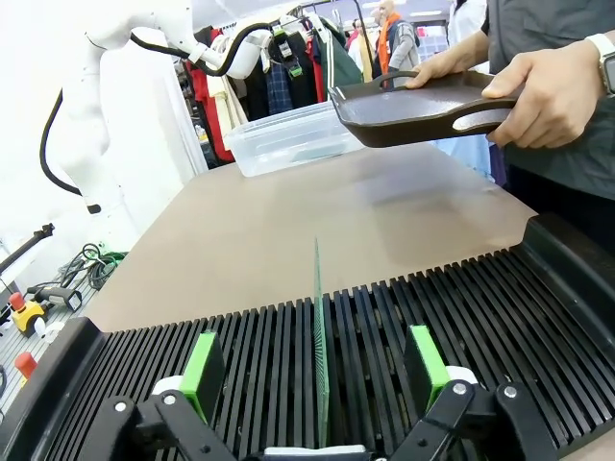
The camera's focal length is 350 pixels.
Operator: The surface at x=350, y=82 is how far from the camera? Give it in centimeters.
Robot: 167.7 cm
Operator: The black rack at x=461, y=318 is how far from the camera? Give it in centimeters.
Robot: 22.5 cm
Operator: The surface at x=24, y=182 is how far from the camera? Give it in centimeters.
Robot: 171.3 cm
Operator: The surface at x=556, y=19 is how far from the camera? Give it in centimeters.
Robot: 28.4 cm
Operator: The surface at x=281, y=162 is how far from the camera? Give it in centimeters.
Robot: 75.1 cm
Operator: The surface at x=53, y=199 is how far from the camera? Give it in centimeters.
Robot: 181.2 cm
